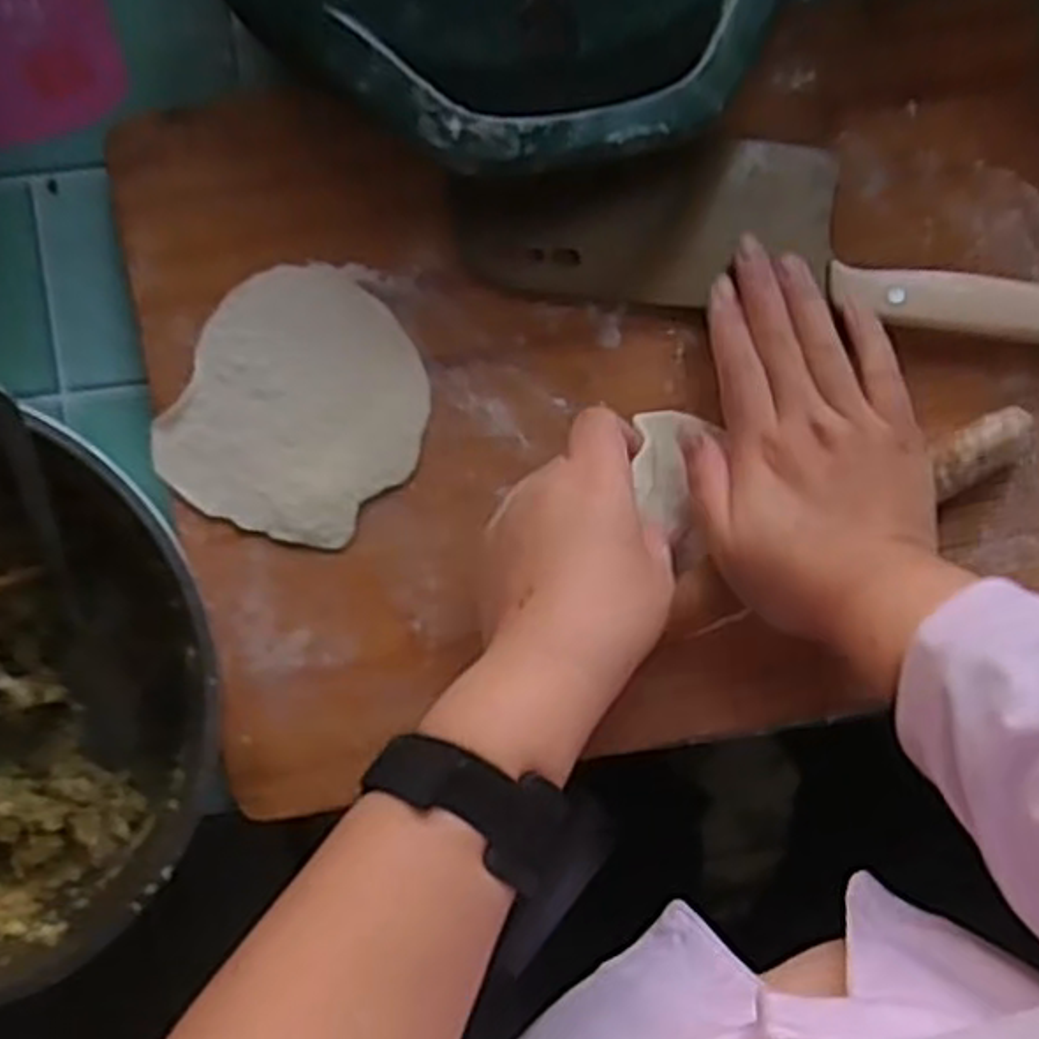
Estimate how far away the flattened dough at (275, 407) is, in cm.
50.6
